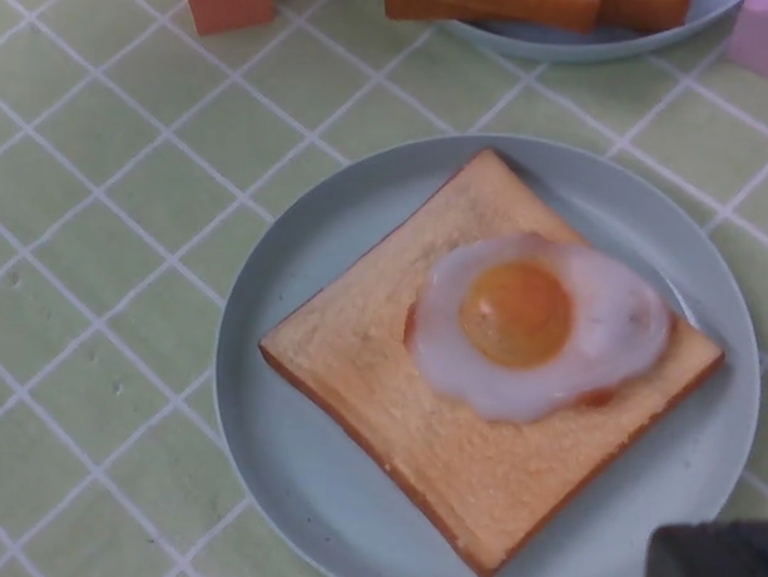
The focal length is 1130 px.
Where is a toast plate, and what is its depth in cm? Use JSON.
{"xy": [343, 517], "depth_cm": 39.5}
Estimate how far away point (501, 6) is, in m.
0.43
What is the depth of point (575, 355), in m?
0.38
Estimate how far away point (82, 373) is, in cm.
43.5
